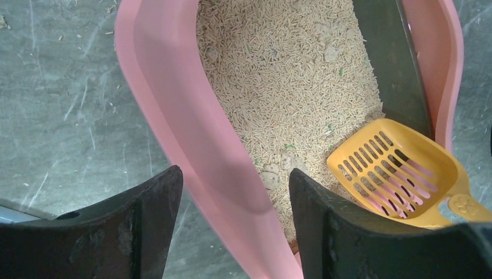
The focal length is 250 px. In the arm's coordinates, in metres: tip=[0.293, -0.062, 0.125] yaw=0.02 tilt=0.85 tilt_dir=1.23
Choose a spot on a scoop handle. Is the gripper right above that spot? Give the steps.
Scoop handle: pixel (463, 204)
Where the gripper would land: (234, 170)
Gap right in the image: about 0.193 m
Gap up in the image: about -0.040 m
Image right, in the arm's axes = (cos(yaw), sin(yaw)) = (cos(0.02), sin(0.02)) = (1.000, 0.020)
Image up, in the arm's axes = (-sin(yaw), cos(yaw)) = (-0.020, 1.000)
Move = gap right * image right + gap up * image up = 0.193 * (1.000, 0.020) + (-0.040) * (-0.020, 1.000) = (0.194, -0.036) m
New position = tip + move = (0.293, -0.062) + (0.194, -0.036) = (0.487, -0.098) m
Distance to move = sqrt(0.194^2 + (-0.036)^2) = 0.197 m
Lined up (within 0.02 m)? 0.197 >= 0.02, so no
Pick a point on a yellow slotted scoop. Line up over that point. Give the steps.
Yellow slotted scoop: pixel (398, 172)
Where the gripper would land: (234, 170)
Gap right in the image: about 0.211 m
Gap up in the image: about -0.030 m
Image right, in the arm's axes = (cos(yaw), sin(yaw)) = (cos(0.02), sin(0.02)) = (1.000, 0.020)
Image up, in the arm's axes = (-sin(yaw), cos(yaw)) = (-0.020, 1.000)
Move = gap right * image right + gap up * image up = 0.211 * (1.000, 0.020) + (-0.030) * (-0.020, 1.000) = (0.212, -0.026) m
New position = tip + move = (0.293, -0.062) + (0.212, -0.026) = (0.505, -0.088) m
Distance to move = sqrt(0.212^2 + (-0.026)^2) = 0.214 m
Lined up already (within 0.02 m)? 0.214 >= 0.02, so no
